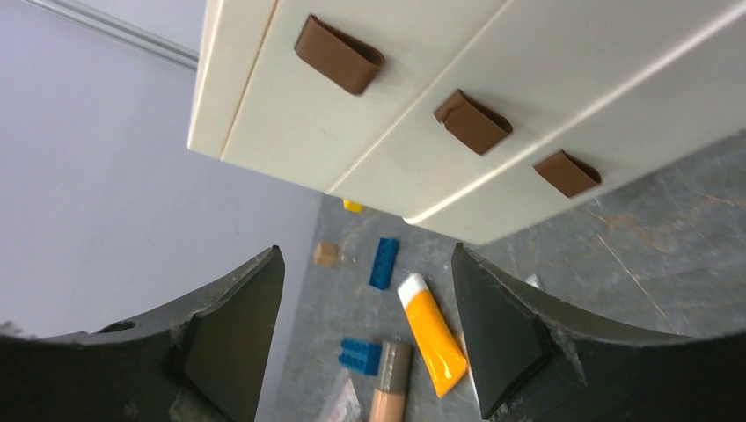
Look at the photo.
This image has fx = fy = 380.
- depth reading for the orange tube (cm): 32
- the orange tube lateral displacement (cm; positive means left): -6
